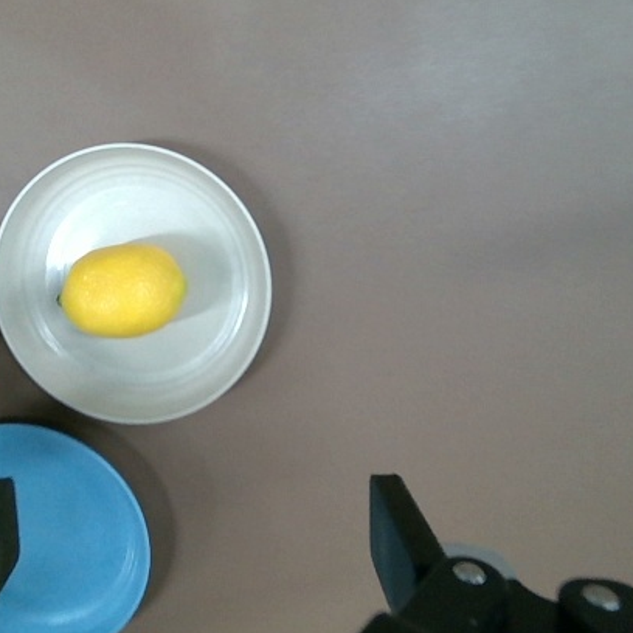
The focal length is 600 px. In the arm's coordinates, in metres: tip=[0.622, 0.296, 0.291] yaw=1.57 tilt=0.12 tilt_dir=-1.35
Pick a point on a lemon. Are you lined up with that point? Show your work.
Lemon: pixel (126, 287)
Where the gripper would land: (259, 298)
Gap right in the picture ~ -0.082 m
Gap up in the picture ~ 0.015 m
Picture right, in the arm's axes = (cos(yaw), sin(yaw)) = (cos(1.57), sin(1.57)) = (0.001, 1.000)
Picture up, in the arm's axes = (-sin(yaw), cos(yaw)) = (-1.000, 0.001)
Move = gap right * picture right + gap up * picture up = -0.082 * (0.001, 1.000) + 0.015 * (-1.000, 0.001) = (-0.015, -0.082) m
New position = tip + move = (0.622, 0.296) + (-0.015, -0.082) = (0.607, 0.214) m
Distance to move = sqrt((-0.015)**2 + (-0.082)**2) = 0.083 m
Lined up (within 0.02 m)? 0.083 >= 0.02, so no
